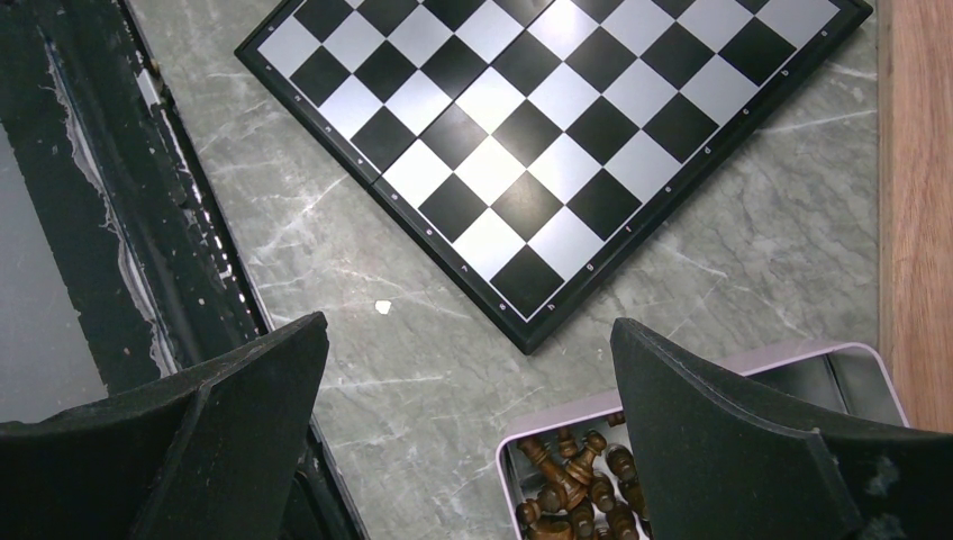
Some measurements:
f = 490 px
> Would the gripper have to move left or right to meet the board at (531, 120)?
The board at (531, 120)? right.
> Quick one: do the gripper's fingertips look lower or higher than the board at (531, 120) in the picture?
The gripper's fingertips are lower in the picture.
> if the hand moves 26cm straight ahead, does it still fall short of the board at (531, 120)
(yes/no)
no
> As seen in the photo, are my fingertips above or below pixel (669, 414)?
The fingertips appear above pixel (669, 414) in the photo.
